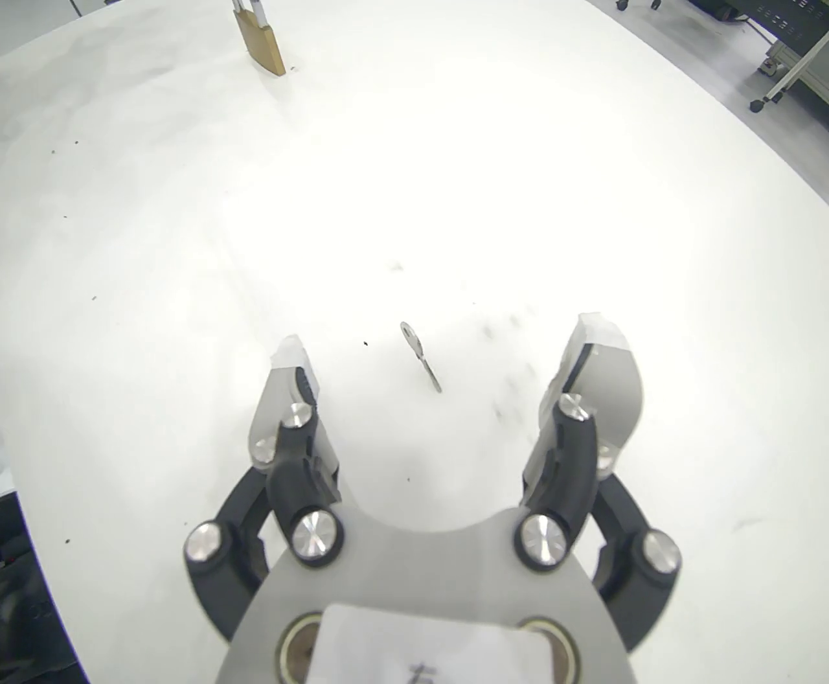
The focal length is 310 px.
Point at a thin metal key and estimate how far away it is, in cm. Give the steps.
Position in the image: (410, 335)
Edges: (402, 322), (441, 387)
Apparent span = sqrt((441 - 402)^2 + (387 - 322)^2) = 76 px
True span: about 3.9 cm
Depth = focal length * true span / apparent span = 310 * 3.9 / 76 = 15.9 cm
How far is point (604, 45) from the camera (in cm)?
28.0
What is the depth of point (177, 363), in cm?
15.2
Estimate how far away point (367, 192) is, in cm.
19.4
